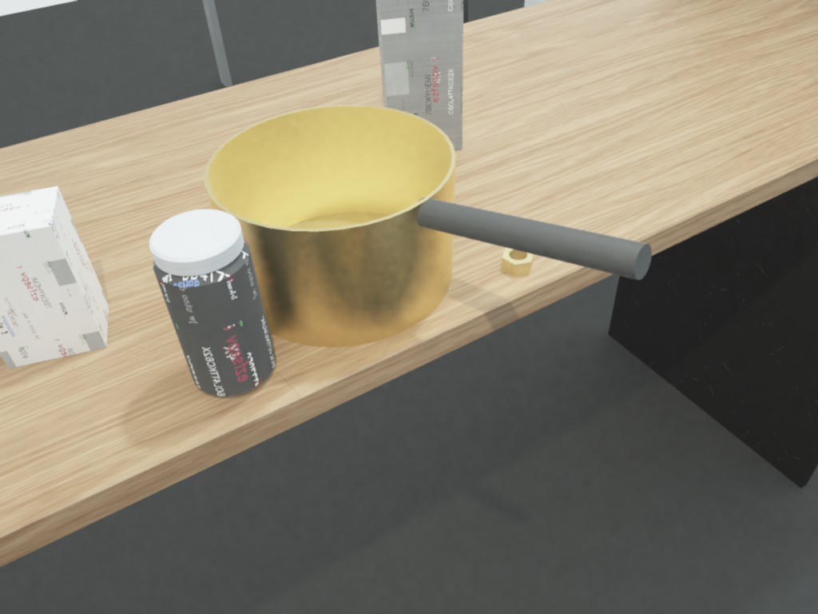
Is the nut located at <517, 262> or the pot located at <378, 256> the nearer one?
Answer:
the pot
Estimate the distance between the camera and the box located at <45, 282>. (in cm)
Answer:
around 52 cm
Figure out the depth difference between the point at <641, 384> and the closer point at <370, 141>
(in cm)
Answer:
around 113 cm
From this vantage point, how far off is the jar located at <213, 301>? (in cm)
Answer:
around 46 cm
